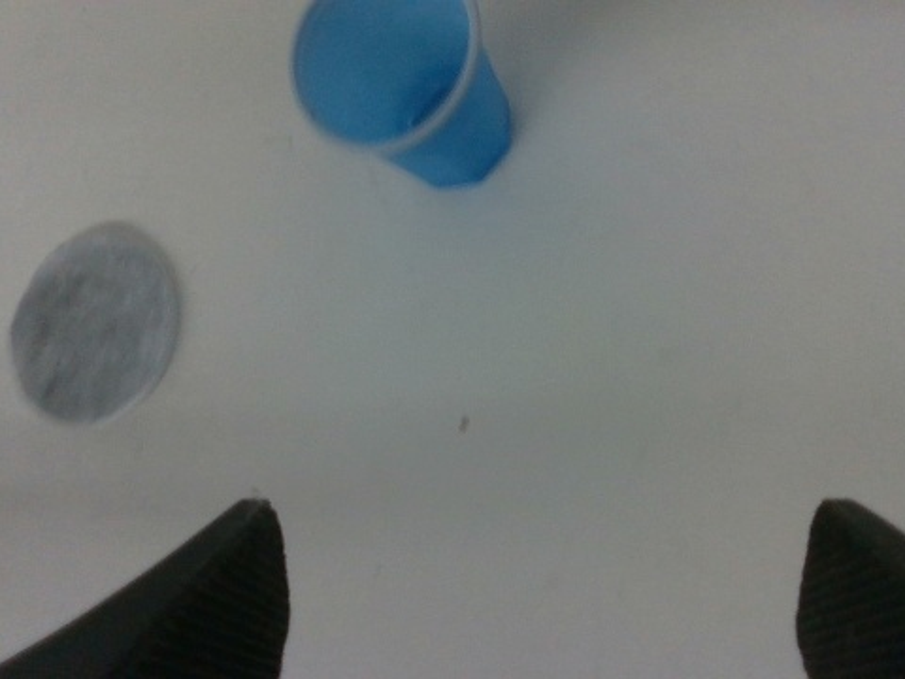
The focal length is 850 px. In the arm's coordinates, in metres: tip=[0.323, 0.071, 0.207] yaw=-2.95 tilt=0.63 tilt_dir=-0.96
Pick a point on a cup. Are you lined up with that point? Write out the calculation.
Cup: pixel (400, 85)
Where the gripper would land if it went straight down: (677, 548)
Gap right in the image ≈ -0.097 m
Gap up in the image ≈ 0.181 m
Image right, in the arm's axes = (cos(yaw), sin(yaw)) = (cos(-2.95), sin(-2.95)) = (-0.982, -0.190)
Image up, in the arm's axes = (-sin(yaw), cos(yaw)) = (0.190, -0.982)
Move = gap right * image right + gap up * image up = -0.097 * (-0.982, -0.190) + 0.181 * (0.190, -0.982) = (0.130, -0.159) m
Target = tip + move = (0.323, 0.071) + (0.130, -0.159) = (0.453, -0.088) m
Distance to move = sqrt(0.130^2 + (-0.159)^2) = 0.205 m
Lined up (within 0.02 m)? 0.205 >= 0.02, so no
